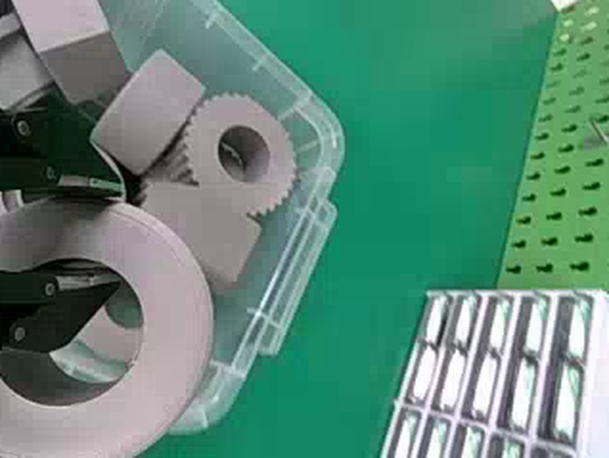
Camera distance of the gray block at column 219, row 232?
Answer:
Around 28.7 centimetres.
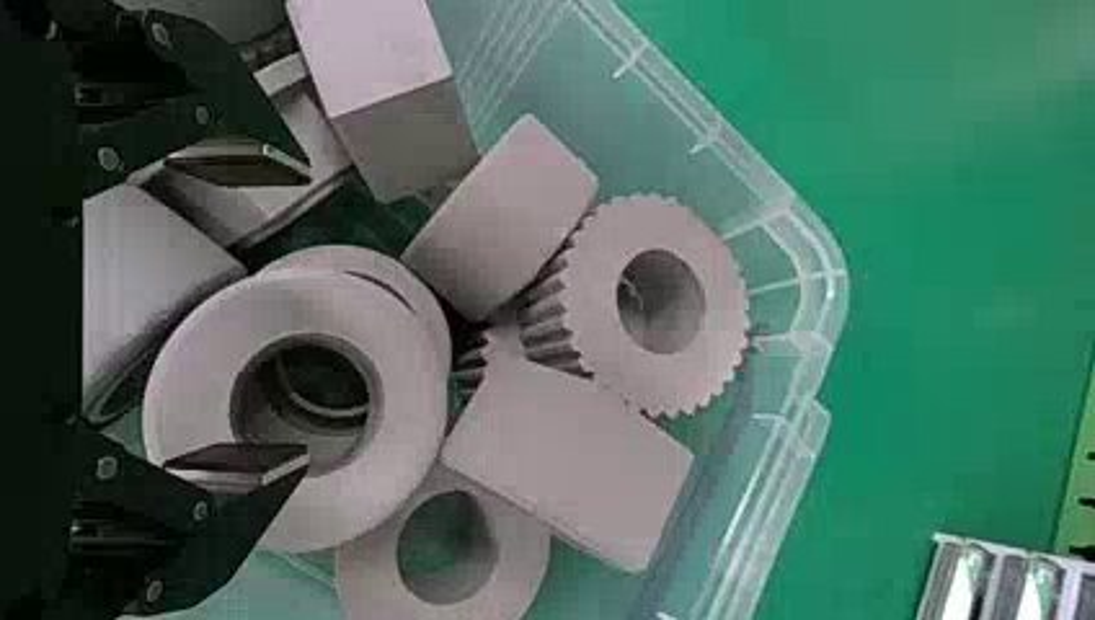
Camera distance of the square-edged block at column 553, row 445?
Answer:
Around 19.1 centimetres.
